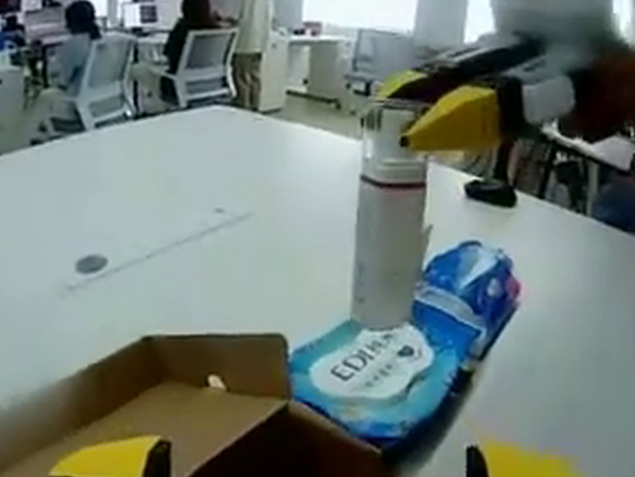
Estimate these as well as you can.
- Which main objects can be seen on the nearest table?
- A white bottle with a clear cap, a blue wipes pack and a cardboard box are on the table.
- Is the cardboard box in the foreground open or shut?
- Open
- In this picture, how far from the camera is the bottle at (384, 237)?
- Roughly 22.6 centimetres
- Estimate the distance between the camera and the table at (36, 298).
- Roughly 44.2 centimetres
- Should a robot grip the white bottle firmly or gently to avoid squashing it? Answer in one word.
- Gently
